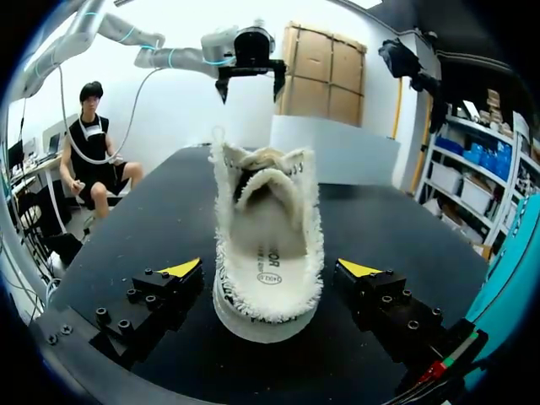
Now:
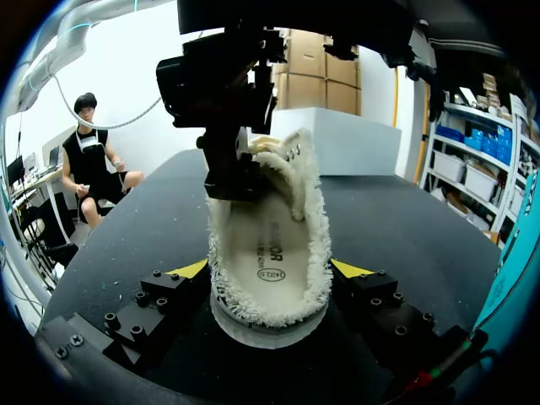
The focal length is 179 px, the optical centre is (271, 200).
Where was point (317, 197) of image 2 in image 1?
[315, 215]
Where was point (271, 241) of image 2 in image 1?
[270, 249]
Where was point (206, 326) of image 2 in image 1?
[211, 323]
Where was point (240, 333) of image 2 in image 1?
[239, 328]
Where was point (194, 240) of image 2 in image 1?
[198, 242]
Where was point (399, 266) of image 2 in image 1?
hidden
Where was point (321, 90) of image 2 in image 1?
[324, 95]
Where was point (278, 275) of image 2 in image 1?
[276, 279]
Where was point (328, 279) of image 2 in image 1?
[318, 288]
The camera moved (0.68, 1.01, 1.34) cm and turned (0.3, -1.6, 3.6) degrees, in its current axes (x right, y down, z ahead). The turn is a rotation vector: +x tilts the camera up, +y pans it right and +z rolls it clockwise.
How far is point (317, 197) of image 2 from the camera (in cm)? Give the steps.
Match in image 1: (315, 215)
Lens distortion: small
Without the rotation = (315, 215) rotated by (-0.3, 1.6, -3.6) degrees = (321, 213)
Shift in y = 213 − 197 = 16 px
Pixels from centre = 213 − 200 = 13 px
Depth = (focal length × move down − pixels from centre × move ahead) ÷ shift = (179 × 1.01 − 13 × 1.34) ÷ 16 = (180.79 − 17.42) ÷ 16 = 163.37 ÷ 16 = 10.2 cm
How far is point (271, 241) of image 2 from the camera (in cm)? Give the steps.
Match in image 1: (270, 249)
Lens distortion: small
Without the rotation = (270, 249) rotated by (-0.3, 1.6, -3.6) degrees = (278, 250)
Shift in y = 250 − 241 = 9 px, too small to triangulate
Depth ≈ 12.8 cm
